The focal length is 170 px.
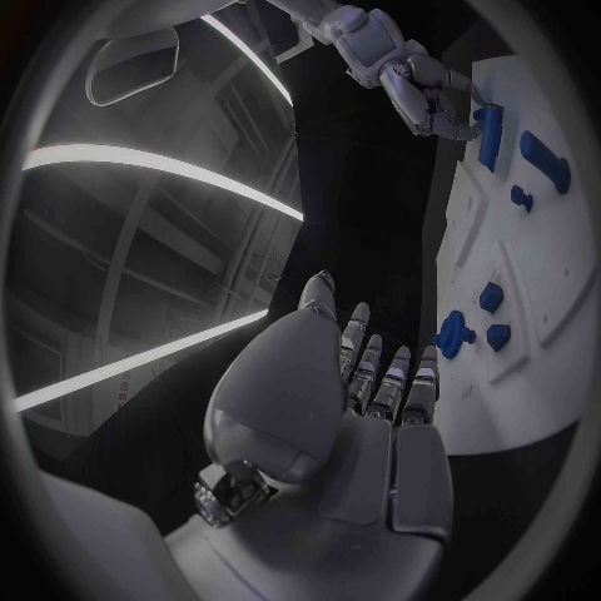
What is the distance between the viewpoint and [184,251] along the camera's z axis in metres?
1.839

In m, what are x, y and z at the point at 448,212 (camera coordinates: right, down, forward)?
(0.280, -0.138, 0.239)

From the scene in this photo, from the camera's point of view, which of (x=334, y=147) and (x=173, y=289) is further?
(x=173, y=289)

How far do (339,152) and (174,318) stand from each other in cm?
257.9

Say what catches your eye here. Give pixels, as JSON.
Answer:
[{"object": "block", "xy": [488, 137]}]

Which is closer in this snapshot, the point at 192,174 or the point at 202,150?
the point at 192,174

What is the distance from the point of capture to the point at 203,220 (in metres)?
1.997

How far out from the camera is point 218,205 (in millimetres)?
2089

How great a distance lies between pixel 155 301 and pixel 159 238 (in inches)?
27.92

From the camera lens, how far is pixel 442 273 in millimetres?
277

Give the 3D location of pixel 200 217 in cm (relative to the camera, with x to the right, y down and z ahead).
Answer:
(-136.7, -90.9, 195.2)

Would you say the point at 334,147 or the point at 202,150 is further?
the point at 202,150

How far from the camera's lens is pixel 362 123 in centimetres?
82.5

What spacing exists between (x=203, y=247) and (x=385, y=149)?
2.257 metres

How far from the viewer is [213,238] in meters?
2.187

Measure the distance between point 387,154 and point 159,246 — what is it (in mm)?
2408

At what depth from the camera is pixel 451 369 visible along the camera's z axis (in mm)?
175

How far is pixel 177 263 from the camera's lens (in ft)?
6.094
